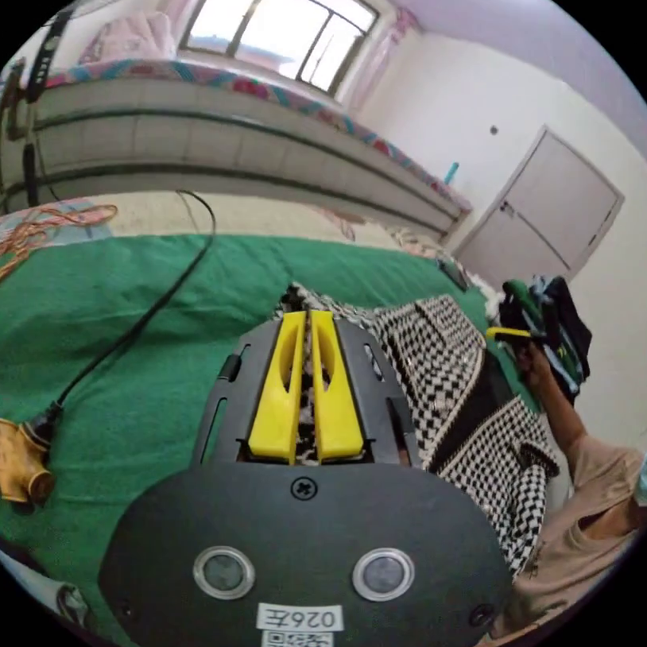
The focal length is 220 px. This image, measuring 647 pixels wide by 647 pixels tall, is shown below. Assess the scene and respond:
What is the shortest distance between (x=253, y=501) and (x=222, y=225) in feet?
1.58

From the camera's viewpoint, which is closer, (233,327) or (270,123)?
(233,327)

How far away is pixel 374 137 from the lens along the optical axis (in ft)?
3.25

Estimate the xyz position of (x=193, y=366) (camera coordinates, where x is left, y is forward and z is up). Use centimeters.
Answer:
(14.9, 23.0, -5.0)

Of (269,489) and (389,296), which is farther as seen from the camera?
(389,296)

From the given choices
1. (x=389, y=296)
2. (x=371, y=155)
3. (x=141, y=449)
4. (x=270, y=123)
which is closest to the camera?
(x=141, y=449)

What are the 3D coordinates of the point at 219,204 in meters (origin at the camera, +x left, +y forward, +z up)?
(0.254, 0.469, 0.292)

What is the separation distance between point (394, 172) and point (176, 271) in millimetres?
1548

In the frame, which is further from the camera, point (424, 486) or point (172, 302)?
point (172, 302)

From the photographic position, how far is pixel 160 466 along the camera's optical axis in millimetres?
147

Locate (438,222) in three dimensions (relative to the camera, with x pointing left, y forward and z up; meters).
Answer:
(-1.225, 2.056, 1.050)

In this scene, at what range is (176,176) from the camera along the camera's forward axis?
72.6 centimetres

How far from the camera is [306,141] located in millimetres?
881

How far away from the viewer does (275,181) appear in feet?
3.28

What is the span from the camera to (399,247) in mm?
783

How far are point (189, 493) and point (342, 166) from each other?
141.6 cm

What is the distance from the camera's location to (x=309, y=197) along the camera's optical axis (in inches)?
46.54

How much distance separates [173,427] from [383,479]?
0.707 ft

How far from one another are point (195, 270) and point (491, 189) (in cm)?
291.2

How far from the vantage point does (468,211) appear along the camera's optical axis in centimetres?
207.3

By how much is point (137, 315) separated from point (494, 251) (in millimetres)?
2870

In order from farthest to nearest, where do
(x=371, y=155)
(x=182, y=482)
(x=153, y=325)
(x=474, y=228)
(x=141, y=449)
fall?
(x=474, y=228) > (x=371, y=155) > (x=153, y=325) > (x=141, y=449) > (x=182, y=482)

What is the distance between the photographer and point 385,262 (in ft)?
1.96
